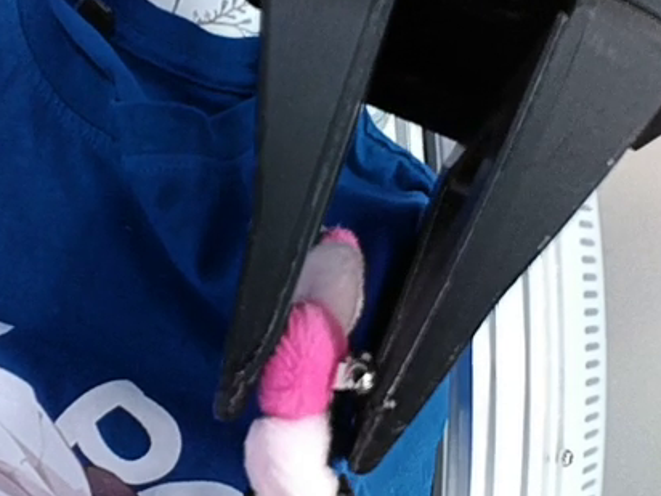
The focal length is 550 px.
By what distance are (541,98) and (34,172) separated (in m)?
0.156

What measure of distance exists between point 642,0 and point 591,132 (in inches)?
0.86

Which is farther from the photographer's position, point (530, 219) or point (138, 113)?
point (138, 113)

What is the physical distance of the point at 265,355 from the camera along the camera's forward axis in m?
0.078

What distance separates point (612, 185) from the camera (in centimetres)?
35.4

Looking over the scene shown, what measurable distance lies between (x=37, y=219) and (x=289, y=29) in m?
0.129

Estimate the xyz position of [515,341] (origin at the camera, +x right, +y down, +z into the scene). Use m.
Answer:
(0.098, 0.049, 0.275)

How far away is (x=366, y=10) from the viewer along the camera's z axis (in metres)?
0.067

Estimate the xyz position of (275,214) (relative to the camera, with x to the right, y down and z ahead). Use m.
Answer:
(-0.007, -0.005, 0.074)

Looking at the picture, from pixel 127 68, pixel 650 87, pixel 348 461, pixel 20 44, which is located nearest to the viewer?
pixel 650 87

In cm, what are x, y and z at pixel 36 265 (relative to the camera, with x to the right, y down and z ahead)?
(-9.4, 0.7, 15.8)

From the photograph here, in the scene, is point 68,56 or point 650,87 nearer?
point 650,87

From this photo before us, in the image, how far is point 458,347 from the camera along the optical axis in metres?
0.075

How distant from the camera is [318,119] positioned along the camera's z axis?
71mm

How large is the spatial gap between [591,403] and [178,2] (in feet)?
1.047

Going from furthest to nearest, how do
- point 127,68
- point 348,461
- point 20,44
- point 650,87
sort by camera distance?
point 127,68 → point 20,44 → point 348,461 → point 650,87

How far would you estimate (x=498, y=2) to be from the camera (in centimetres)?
7.7

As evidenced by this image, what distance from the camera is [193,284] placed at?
182 mm

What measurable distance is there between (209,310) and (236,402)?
109mm

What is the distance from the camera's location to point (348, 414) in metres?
0.087

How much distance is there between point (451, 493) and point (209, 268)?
16.2 centimetres

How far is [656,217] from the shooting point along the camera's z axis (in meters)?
0.391

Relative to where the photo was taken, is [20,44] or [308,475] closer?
[308,475]
